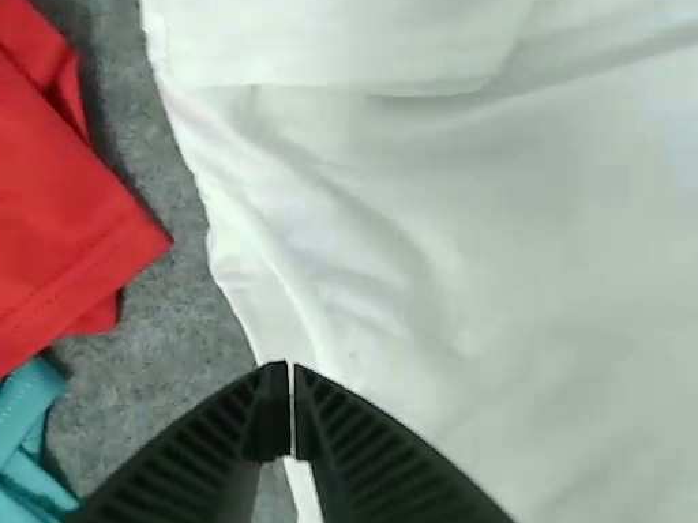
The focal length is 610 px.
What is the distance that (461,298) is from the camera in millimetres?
218

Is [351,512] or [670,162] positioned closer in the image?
[351,512]

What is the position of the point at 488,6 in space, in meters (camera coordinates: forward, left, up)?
(0.211, -0.047, 0.086)

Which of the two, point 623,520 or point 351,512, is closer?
point 351,512

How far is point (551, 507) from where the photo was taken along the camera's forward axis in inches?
8.70

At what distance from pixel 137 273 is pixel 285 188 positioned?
59 millimetres

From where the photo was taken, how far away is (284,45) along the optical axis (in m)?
0.213

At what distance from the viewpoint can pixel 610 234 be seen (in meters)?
0.215

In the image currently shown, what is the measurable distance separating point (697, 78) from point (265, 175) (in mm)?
148

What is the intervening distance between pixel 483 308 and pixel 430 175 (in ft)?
0.165

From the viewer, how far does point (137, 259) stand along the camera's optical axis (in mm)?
208

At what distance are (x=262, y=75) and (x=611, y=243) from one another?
0.133 metres

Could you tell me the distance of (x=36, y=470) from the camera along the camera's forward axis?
20.9 cm

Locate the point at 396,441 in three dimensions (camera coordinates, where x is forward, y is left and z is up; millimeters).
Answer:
(104, -8, -31)

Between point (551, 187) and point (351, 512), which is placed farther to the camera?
point (551, 187)

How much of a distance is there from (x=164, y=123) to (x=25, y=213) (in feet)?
0.181

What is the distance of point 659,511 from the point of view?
0.722 feet

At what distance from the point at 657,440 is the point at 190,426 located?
7.06 inches

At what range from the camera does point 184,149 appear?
0.707ft

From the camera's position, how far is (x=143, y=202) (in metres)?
0.217

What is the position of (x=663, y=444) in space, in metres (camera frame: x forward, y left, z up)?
(0.219, -0.110, -0.064)
